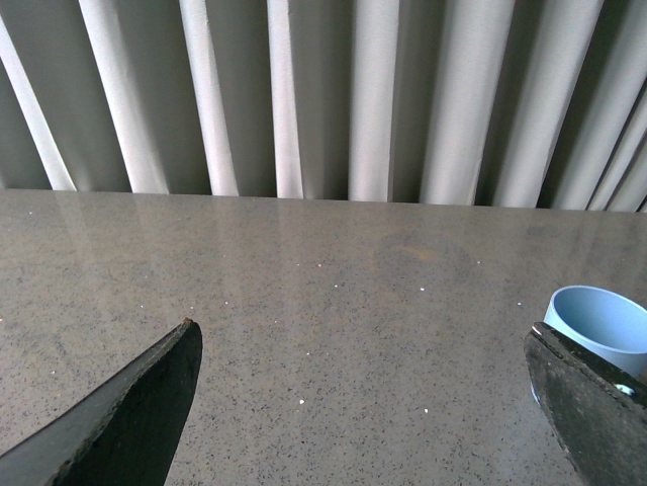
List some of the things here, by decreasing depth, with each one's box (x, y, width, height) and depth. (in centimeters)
- grey curtain: [0, 0, 647, 212]; 61.9 cm
- light blue cup: [544, 286, 103, 91]; 34.0 cm

